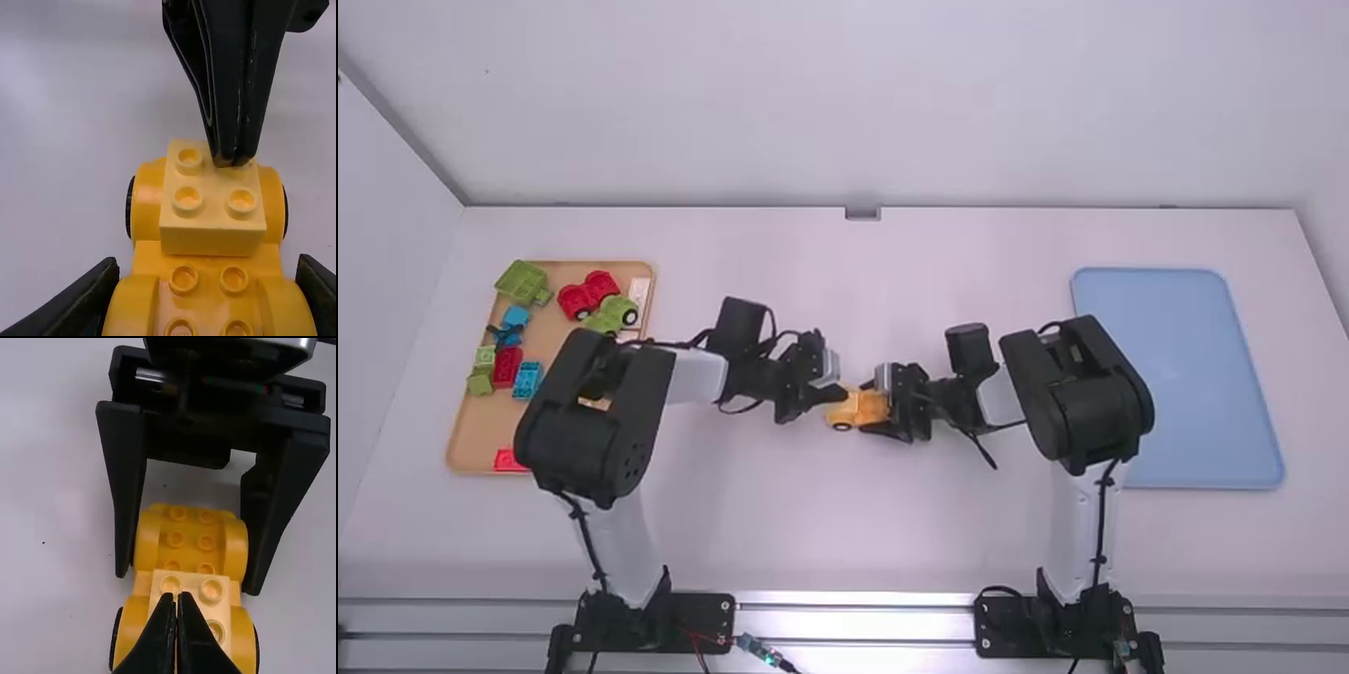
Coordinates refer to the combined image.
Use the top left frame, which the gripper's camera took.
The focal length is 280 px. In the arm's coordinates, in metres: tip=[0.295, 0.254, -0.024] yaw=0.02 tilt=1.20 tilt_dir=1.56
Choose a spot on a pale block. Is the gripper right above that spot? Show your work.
Pale block: at (212, 236)
Going straight down, the gripper lands at: (208, 271)
Offset right in the picture ≈ 0.000 m
Offset up in the picture ≈ 0.005 m
Picture right, in the arm's axes = (cos(yaw), sin(yaw)) = (cos(0.02), sin(0.02)) = (1.000, 0.020)
Picture up, in the arm's axes = (-sin(yaw), cos(yaw)) = (-0.020, 1.000)
Move = offset right · picture right + offset up · picture up = 0.000 · (1.000, 0.020) + 0.005 · (-0.020, 1.000) = (0.000, 0.005) m
Target = tip + move = (0.295, 0.254) + (0.000, 0.005) = (0.295, 0.259) m
Distance to move = √(0.000² + 0.005²) = 0.005 m
Lined up (within 0.02 m)? 0.005 < 0.02, so yes
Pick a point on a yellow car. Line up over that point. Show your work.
Yellow car: at (209, 302)
Going straight down, the gripper lands at: (208, 271)
Offset right in the picture ≈ 0.000 m
Offset up in the picture ≈ -0.011 m
Picture right, in the arm's axes = (cos(yaw), sin(yaw)) = (cos(0.02), sin(0.02)) = (1.000, 0.020)
Picture up, in the arm's axes = (-sin(yaw), cos(yaw)) = (-0.020, 1.000)
Move = offset right · picture right + offset up · picture up = 0.000 · (1.000, 0.020) + (-0.011) · (-0.020, 1.000) = (0.000, -0.011) m
Target = tip + move = (0.295, 0.254) + (0.000, -0.011) = (0.295, 0.243) m
Distance to move = √(0.000² + (-0.011)²) = 0.011 m
Lined up before moving (within 0.02 m)? 0.011 < 0.02, so yes
